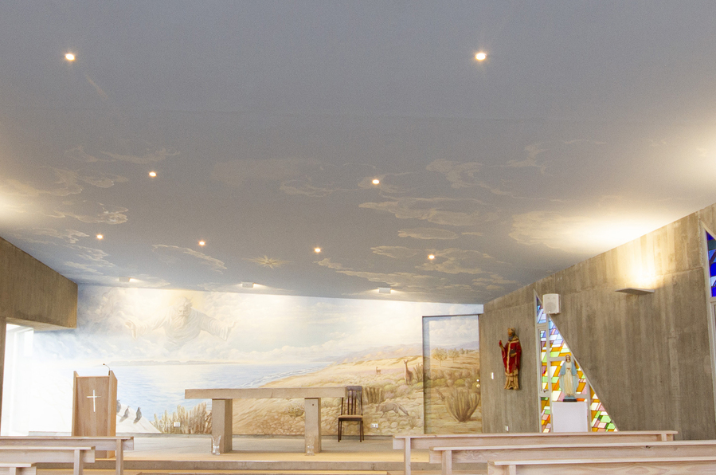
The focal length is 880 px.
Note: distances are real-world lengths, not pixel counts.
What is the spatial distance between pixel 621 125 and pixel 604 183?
152 cm

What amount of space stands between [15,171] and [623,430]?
22.0 feet

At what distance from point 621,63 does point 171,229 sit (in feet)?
21.1

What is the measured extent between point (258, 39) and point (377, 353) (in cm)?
1034

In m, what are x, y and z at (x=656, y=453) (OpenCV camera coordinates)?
(1.91, 1.40, 6.27)

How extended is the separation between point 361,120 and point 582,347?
5.70 meters

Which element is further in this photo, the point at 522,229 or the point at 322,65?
the point at 522,229

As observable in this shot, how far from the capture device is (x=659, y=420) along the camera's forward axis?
9492mm

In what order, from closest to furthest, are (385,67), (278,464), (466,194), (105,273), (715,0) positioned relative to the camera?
(715,0) < (385,67) < (466,194) < (278,464) < (105,273)

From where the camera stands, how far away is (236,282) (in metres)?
14.3

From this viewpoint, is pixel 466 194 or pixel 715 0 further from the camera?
pixel 466 194

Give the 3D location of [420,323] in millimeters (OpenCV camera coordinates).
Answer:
(975, 1409, 15230)

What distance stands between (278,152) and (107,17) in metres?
2.56

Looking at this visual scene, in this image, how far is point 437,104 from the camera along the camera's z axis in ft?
20.6

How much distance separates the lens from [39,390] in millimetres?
15067

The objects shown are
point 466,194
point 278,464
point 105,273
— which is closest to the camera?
point 466,194

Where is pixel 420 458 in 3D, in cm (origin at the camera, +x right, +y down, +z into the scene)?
(76, 287, 1203)

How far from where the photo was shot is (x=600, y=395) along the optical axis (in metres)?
10.7

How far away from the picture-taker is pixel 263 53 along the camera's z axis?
18.4 ft

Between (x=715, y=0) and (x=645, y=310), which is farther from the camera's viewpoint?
(x=645, y=310)

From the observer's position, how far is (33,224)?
10947mm

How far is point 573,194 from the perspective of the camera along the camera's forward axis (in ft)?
27.7

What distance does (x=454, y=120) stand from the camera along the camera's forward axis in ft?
21.7
